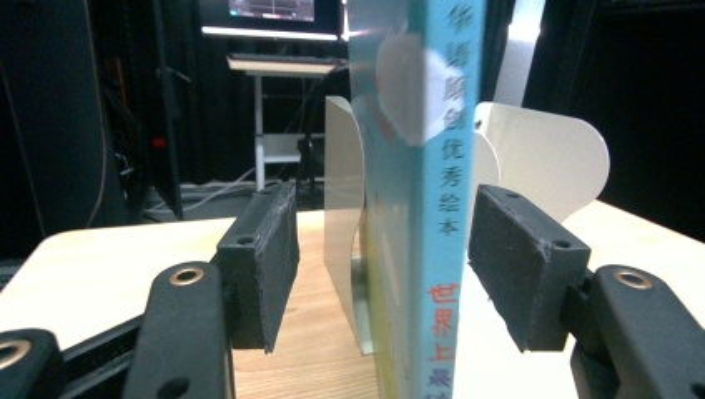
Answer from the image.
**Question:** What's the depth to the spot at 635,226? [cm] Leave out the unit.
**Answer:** 53.1

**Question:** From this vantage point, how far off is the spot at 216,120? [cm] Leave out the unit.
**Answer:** 188.6

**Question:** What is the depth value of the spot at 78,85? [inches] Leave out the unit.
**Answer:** 42.5

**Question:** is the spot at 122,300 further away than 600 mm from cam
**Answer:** No.

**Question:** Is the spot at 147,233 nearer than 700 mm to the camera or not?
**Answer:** Yes.

